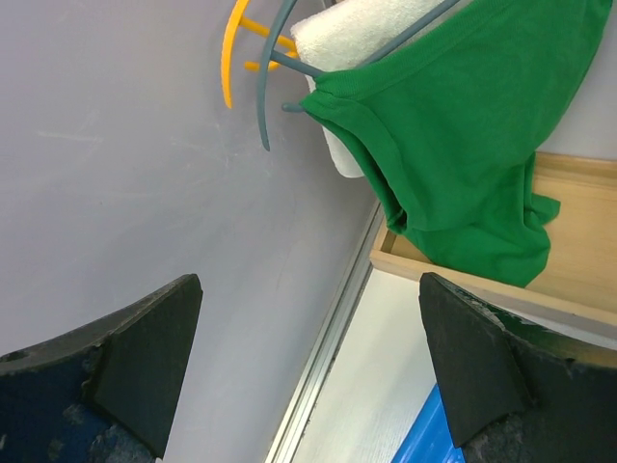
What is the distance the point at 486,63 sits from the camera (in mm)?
309

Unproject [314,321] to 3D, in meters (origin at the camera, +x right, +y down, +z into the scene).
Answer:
(0.001, 0.148, 0.612)

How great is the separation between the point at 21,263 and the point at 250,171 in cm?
22.0

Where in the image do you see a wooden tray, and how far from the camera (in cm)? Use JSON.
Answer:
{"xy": [578, 251], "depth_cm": 52.6}

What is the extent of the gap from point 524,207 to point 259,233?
1.273 ft

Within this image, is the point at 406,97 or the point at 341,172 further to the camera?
the point at 341,172

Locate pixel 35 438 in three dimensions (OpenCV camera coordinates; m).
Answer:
(-0.046, 0.034, 0.062)

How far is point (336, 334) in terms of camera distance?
0.601 metres

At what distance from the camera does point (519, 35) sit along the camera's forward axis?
301 mm

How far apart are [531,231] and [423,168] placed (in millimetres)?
269

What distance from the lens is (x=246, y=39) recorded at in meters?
0.313

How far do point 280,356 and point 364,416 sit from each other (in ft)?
0.477

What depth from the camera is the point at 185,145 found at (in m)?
0.325

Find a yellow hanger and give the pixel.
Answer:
(227, 58)

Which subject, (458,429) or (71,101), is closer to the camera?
(458,429)

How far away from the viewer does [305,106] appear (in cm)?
27.4

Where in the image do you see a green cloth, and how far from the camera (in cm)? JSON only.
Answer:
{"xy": [463, 145], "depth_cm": 38.4}

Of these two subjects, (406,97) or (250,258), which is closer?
(406,97)

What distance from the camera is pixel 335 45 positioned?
27.1 centimetres

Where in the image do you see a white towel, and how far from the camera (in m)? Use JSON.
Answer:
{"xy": [357, 40], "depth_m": 0.271}

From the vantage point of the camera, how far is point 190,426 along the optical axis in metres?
0.418
